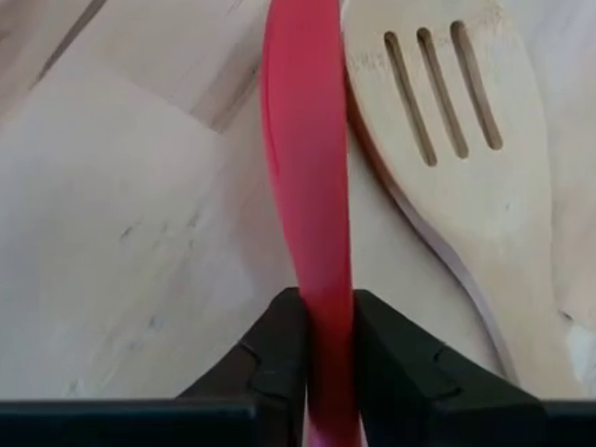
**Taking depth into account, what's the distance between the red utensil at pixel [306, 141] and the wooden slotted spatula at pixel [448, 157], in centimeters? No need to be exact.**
about 5 cm

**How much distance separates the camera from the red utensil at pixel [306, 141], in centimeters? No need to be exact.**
about 9 cm

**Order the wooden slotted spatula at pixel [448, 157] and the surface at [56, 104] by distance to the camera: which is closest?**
the surface at [56, 104]

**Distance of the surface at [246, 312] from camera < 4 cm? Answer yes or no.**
no

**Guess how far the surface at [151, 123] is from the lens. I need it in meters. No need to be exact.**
about 0.10 m

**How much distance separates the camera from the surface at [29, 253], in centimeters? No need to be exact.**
about 8 cm

